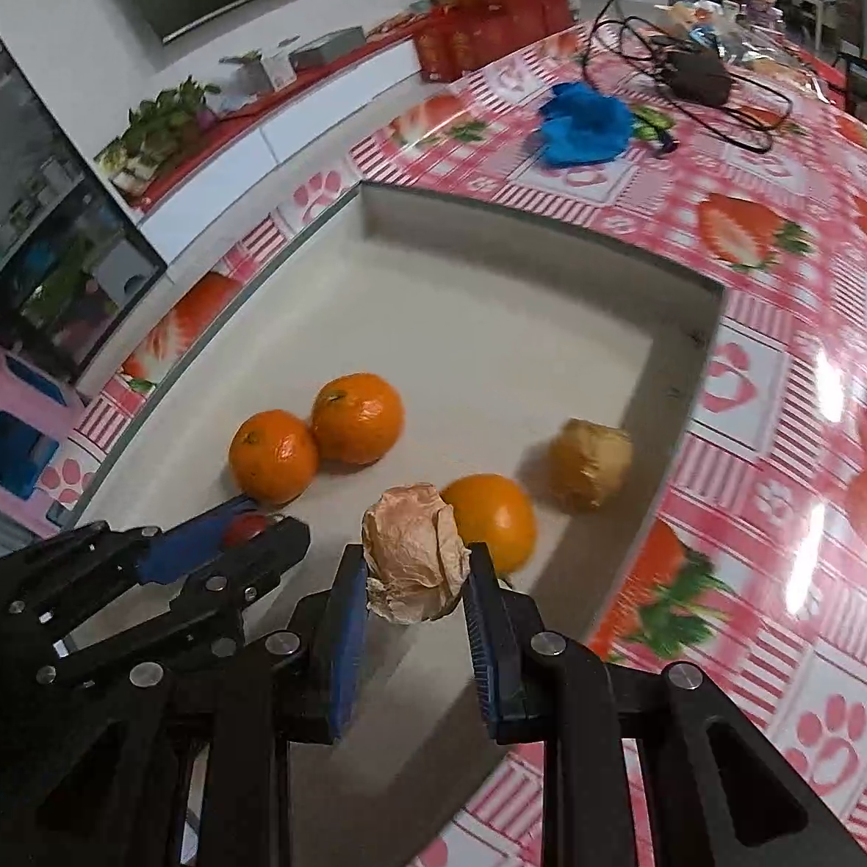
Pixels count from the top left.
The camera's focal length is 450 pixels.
How wide does the papery husked berry at (x=412, y=563) measure?
2.6 cm

For this image, determine the depth of the husked golden berry at (x=588, y=462).
14.2 cm

